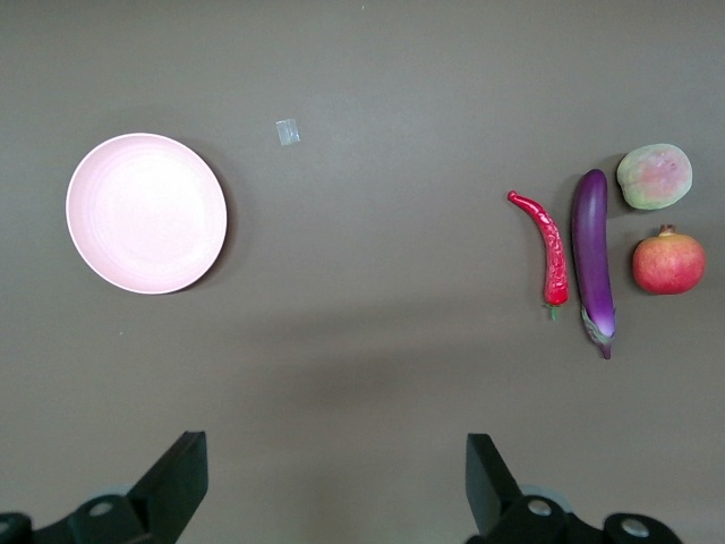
How wide does the hand have to open to take the long purple eggplant (cm)? 3.7 cm
Does the pink plate measure wider than 30 cm across? no
Estimate the physical length of the long purple eggplant from the picture. Measure in cm. 22.4 cm
